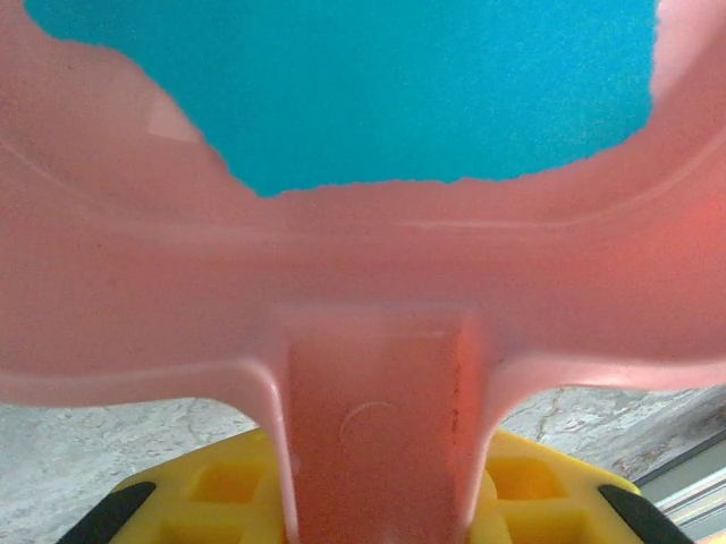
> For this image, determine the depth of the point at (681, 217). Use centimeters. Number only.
6.9
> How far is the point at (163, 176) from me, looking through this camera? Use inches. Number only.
2.8
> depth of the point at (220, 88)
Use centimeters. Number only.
6.7
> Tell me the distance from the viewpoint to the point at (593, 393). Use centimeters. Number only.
13.9
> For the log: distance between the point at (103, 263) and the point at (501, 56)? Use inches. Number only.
2.7
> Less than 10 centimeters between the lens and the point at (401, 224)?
Yes
